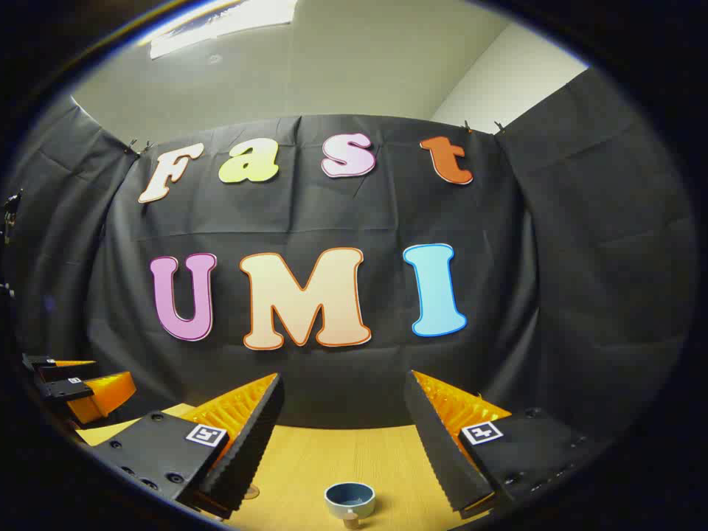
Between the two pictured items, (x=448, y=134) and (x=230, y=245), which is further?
(x=448, y=134)

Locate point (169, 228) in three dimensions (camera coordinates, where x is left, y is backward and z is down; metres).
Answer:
(0.601, -0.592, -0.142)

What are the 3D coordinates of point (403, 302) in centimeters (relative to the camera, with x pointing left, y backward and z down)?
(-14.3, -65.6, 12.0)

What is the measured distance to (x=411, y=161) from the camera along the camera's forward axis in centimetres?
82.7

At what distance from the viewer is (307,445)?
0.437m

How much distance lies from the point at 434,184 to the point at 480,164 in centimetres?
34.7

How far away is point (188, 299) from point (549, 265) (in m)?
1.220

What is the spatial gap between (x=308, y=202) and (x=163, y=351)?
2.365ft

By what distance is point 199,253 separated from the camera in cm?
58.8

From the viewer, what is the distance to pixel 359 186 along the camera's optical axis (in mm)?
752

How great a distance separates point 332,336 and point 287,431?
0.369 meters

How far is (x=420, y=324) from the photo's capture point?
2.070 feet

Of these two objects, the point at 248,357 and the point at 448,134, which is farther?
the point at 448,134

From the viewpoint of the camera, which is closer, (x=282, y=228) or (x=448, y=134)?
(x=282, y=228)

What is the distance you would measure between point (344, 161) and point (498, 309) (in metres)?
0.773

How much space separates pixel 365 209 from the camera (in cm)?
73.2

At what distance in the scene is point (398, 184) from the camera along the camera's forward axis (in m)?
0.782

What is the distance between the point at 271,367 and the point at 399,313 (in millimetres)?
401

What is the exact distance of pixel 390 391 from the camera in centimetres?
57.1

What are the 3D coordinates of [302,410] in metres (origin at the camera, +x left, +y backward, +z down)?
(0.144, -0.544, 0.469)

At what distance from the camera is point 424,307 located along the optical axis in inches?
25.50
